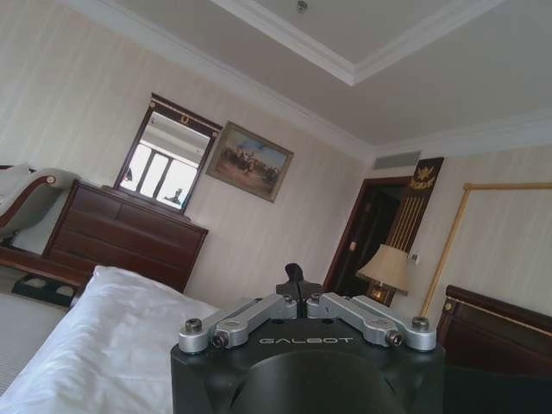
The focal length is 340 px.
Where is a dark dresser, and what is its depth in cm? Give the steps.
Pixel: (108, 228)
Endpoints: (59, 217), (192, 267)
Span in pixels = √((192 − 59)² + (267 − 217)²) = 142 px
Physical span ≈ 114.9 cm
Depth = focal length × physical span / span in pixels = 340 × 114.9 / 142 = 275.1 cm
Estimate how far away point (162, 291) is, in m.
1.482
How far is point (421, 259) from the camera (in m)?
2.811
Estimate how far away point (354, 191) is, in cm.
413.4
